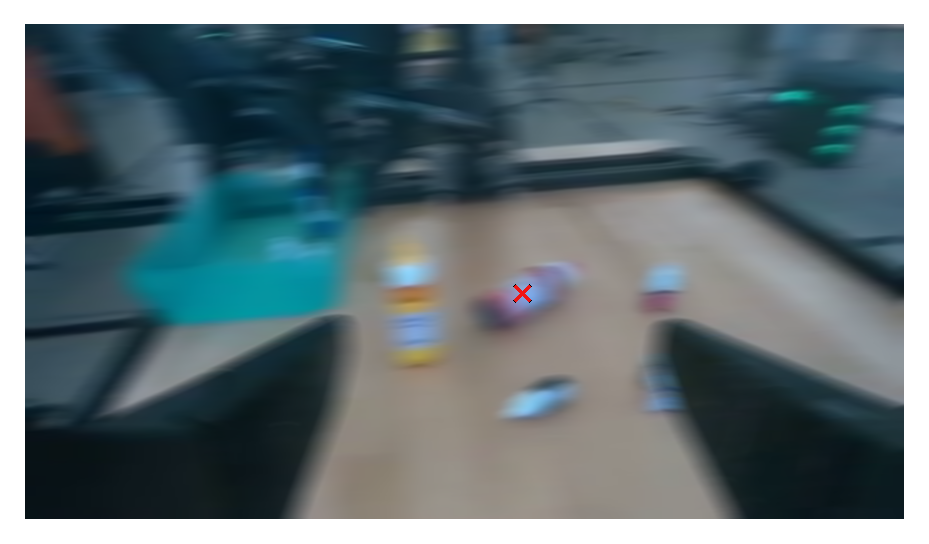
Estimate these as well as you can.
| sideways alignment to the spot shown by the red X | 43 mm right |
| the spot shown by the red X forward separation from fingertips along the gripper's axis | 284 mm |
